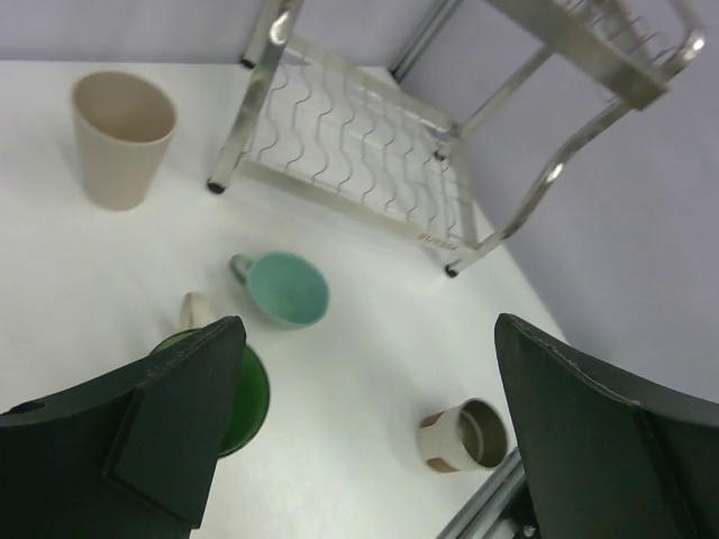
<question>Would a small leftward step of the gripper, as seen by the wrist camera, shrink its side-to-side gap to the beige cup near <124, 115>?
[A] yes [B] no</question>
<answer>A</answer>
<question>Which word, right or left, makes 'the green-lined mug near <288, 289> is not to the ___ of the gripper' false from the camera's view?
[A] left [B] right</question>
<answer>A</answer>
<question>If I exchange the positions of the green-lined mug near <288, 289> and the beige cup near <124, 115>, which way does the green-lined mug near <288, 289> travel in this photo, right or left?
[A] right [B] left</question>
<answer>B</answer>
